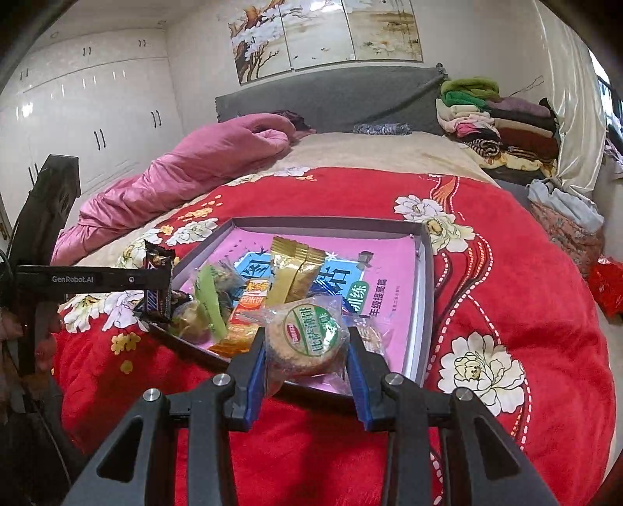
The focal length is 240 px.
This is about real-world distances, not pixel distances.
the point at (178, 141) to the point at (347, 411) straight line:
314.2cm
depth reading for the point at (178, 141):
225.9cm
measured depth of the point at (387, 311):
20.8cm
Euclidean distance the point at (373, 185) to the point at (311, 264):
41.3cm
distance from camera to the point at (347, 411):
14.2cm
